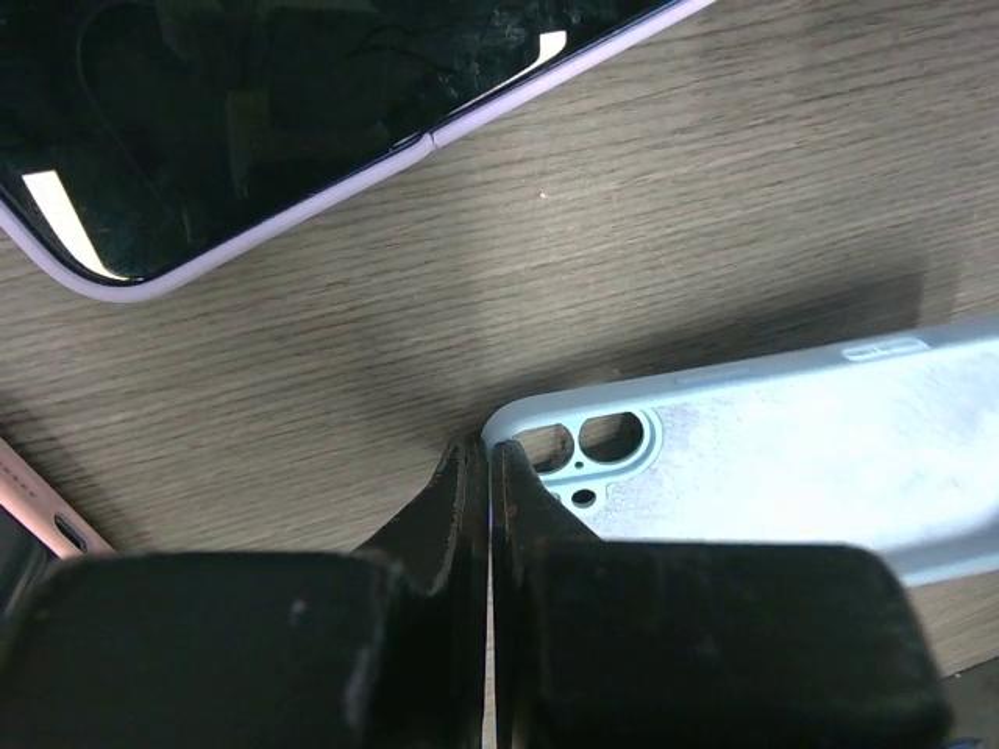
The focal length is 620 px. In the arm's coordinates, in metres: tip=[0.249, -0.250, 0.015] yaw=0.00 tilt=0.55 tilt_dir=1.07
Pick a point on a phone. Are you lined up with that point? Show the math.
Phone: pixel (175, 131)
Where the gripper would land: (482, 444)
Error right in the image ≈ -0.054 m
Error up in the image ≈ 0.073 m
Image right, in the arm's axes = (cos(yaw), sin(yaw)) = (cos(0.00), sin(0.00)) = (1.000, 0.000)
Image up, in the arm's axes = (-sin(yaw), cos(yaw)) = (0.000, 1.000)
Move = error right × image right + error up × image up = -0.054 × (1.000, 0.000) + 0.073 × (0.000, 1.000) = (-0.054, 0.073) m
Target = tip + move = (0.249, -0.250) + (-0.054, 0.073) = (0.195, -0.177) m
Distance to move = √((-0.054)² + 0.073²) = 0.091 m
Lined up (within 0.02 m)? 0.091 ≥ 0.02, so no
